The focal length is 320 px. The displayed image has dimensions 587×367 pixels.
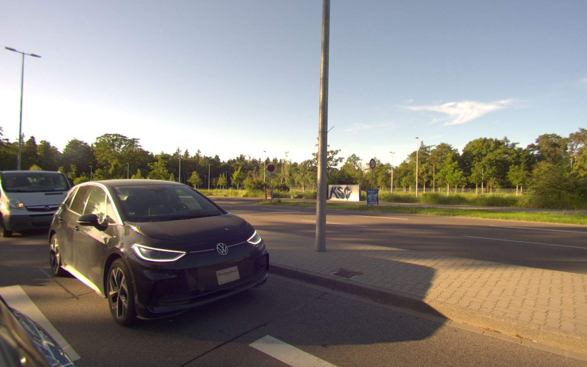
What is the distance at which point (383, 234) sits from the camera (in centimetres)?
899

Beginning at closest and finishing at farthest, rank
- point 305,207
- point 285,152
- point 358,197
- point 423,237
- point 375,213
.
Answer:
point 423,237 → point 375,213 → point 305,207 → point 358,197 → point 285,152

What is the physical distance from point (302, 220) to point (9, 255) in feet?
29.9

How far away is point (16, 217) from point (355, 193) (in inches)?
908

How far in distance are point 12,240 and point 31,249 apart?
6.32ft

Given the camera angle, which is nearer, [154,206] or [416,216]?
[154,206]

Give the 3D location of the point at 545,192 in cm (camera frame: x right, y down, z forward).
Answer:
(1651, 56, 2082)

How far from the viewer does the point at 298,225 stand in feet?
37.0

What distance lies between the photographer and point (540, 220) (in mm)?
13288

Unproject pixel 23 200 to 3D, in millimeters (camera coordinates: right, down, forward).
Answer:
(-7865, 480, 9162)

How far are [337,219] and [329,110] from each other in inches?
302

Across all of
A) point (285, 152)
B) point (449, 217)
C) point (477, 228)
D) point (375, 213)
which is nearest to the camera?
point (477, 228)

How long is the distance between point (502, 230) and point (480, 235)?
1.75 m

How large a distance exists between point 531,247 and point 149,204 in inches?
317

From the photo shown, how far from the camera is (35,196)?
9477 millimetres

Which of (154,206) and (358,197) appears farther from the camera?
(358,197)

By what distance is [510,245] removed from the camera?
7466 millimetres

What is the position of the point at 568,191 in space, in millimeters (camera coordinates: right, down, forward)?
(17154, 484, 19786)

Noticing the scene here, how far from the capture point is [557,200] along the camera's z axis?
19.7 metres

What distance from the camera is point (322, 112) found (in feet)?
20.1

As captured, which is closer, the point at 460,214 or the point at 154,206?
the point at 154,206

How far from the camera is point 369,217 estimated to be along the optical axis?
14.4 m

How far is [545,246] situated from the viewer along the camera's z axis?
23.8 ft
